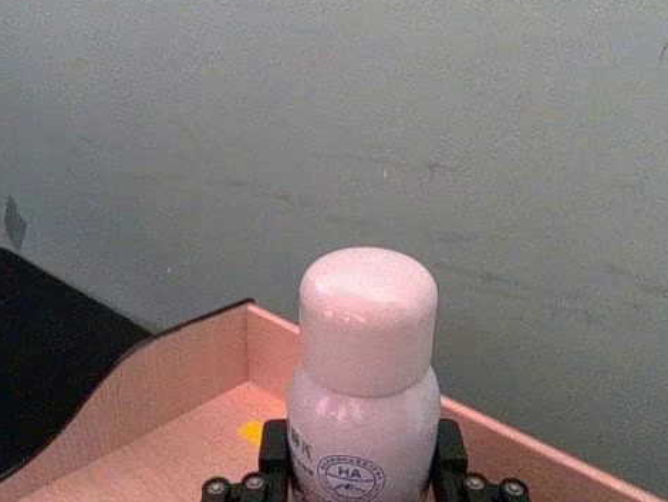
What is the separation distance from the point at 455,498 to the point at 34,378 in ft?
1.524

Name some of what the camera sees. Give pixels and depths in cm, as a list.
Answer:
- bottle (365, 393): 13.1 cm

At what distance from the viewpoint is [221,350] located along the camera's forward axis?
0.331 meters

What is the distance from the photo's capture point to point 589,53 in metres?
0.262

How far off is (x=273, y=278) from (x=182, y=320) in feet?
0.491

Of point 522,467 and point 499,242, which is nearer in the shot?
point 522,467

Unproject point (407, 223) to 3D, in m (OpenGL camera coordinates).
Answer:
(0.046, 0.017, -0.351)

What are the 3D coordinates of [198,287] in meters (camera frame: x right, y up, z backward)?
(-0.124, -0.034, -0.512)

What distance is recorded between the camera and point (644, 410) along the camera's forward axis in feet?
0.948

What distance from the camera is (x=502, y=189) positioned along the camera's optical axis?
1.005ft

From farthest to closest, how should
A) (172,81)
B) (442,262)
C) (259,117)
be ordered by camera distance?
(172,81) → (259,117) → (442,262)

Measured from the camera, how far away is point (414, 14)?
0.311 metres

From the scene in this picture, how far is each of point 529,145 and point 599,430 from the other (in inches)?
6.38

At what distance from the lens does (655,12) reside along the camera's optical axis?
9.51 inches

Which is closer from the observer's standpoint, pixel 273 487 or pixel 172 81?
pixel 273 487

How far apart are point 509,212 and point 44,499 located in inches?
10.81

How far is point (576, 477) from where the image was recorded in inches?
8.48

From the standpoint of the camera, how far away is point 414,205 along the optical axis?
0.345m
